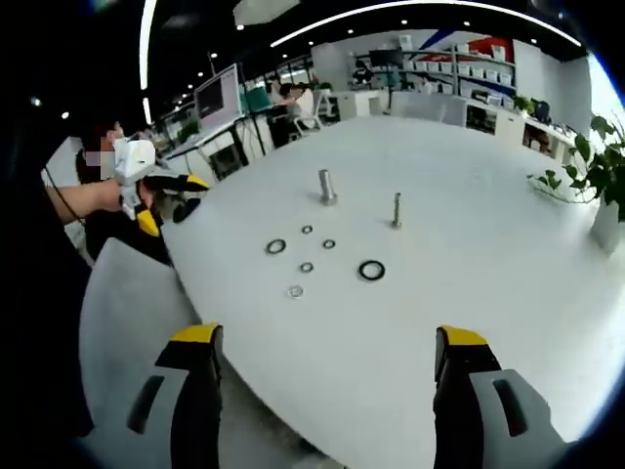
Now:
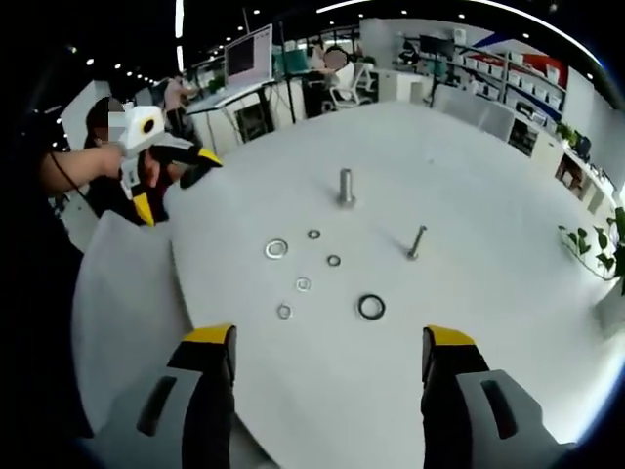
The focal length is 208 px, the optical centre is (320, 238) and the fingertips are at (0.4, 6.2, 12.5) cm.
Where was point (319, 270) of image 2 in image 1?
[318, 254]
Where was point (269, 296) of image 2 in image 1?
[276, 283]
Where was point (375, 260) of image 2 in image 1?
[365, 236]
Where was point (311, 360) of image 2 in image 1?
[326, 328]
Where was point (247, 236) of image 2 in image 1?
[246, 243]
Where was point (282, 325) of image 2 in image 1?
[293, 304]
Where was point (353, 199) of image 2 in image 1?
[335, 196]
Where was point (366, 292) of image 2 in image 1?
[364, 260]
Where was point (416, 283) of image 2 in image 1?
[406, 246]
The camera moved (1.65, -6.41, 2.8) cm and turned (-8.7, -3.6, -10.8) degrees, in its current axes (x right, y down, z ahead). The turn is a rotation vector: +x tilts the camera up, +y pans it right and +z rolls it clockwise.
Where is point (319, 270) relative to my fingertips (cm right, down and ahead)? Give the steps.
Same point in image 1: (318, 254)
Lens distortion: small
Without the rotation = (318, 254) rotated by (8.7, 3.6, 10.8) degrees = (331, 223)
Shift in y = 223 - 270 = -47 px
Pixels from centre = 223 - 238 = -15 px
Depth = (focal length · move down - pixels from centre · move ahead) / shift = (208 · (-6.41) - (-15) · 2.8) / (-47) = (-1333.28 - (-42)) / (-47) = -1291.28 / (-47) = 27.5 cm
Right of the camera = (x - centre x) · depth / focal length = (319 - 320) · 27.5 / 208 = -0.1 cm
Down from the camera = (y - centre y) · depth / focal length = (270 - 238) · 27.5 / 208 = 4.2 cm
From the fingertips = (right, down, depth) - fingertips = (-0.1, 4.2, 27.5) - (0.4, 6.2, 12.5) = (-0.5, -2.0, 15.0) cm
Between the fingers? no
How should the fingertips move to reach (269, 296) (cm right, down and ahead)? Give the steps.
Same point in image 1: (276, 283)
Lens distortion: small
Without the rotation = (276, 283) rotated by (8.7, 3.6, 10.8) degrees = (286, 243)
Shift in y = 243 - 296 = -53 px
Pixels from centre = 243 - 238 = 5 px
Depth = (focal length · move down - pixels from centre · move ahead) / shift = (208 · (-6.41) - 5 · 2.8) / (-53) = (-1333.28 - 14) / (-53) = -1347.28 / (-53) = 25.4 cm
Right of the camera ≈ -6.5 cm
Down from the camera ≈ 7.4 cm
From the fingertips = (right, down, depth) - fingertips = (-6.5, 7.4, 25.4) - (0.4, 6.2, 12.5) = (-6.9, 1.2, 12.9) cm
Between the fingers? no
